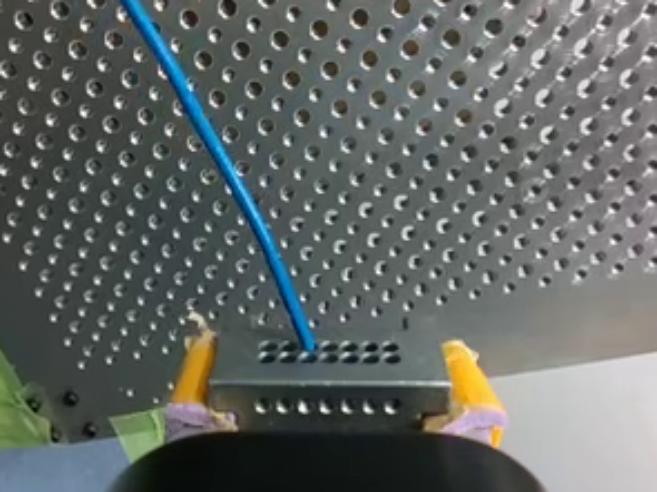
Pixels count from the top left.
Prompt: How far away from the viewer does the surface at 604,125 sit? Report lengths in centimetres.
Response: 34.5

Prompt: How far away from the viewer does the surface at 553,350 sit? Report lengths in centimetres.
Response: 42.0

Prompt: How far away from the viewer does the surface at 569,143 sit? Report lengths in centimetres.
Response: 35.4

